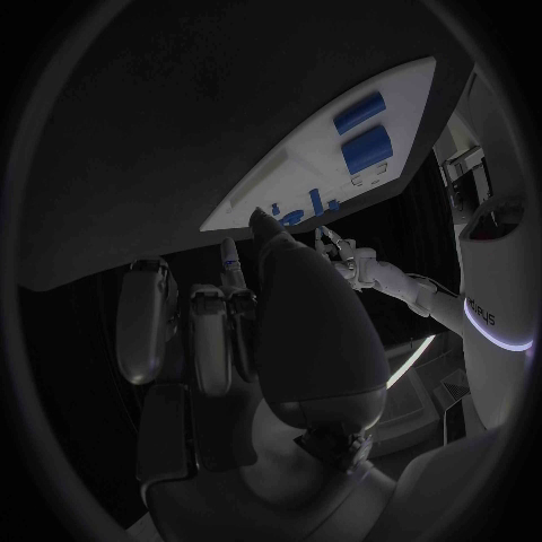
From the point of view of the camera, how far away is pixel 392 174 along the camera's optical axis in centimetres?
27.7

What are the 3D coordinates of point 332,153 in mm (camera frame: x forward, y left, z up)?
(160, -82, 118)

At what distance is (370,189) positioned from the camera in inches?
13.74

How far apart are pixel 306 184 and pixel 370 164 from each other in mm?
93

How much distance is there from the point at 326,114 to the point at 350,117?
0.067 ft

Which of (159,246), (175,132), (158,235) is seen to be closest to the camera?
(175,132)

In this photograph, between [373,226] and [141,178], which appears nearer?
[141,178]

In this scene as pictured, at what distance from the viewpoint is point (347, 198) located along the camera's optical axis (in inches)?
14.95

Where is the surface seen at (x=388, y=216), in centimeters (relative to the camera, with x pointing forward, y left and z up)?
(103.8, -105.1, 37.3)

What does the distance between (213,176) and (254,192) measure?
0.168 ft

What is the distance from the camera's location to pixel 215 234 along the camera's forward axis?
344mm

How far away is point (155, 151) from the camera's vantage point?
0.281ft

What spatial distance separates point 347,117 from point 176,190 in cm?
17.7

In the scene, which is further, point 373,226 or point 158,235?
point 373,226

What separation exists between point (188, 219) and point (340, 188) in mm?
303

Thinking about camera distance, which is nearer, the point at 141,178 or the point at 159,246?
the point at 141,178

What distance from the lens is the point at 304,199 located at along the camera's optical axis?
0.27 m

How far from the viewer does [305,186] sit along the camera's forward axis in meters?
0.21

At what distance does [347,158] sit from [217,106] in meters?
0.14

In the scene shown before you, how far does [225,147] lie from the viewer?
0.12 meters

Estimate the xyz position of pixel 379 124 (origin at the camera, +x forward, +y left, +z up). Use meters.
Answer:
(0.113, -0.127, 0.132)

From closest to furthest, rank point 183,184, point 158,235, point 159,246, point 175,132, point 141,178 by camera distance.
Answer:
point 175,132 → point 141,178 → point 183,184 → point 158,235 → point 159,246

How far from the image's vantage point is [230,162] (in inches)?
5.46
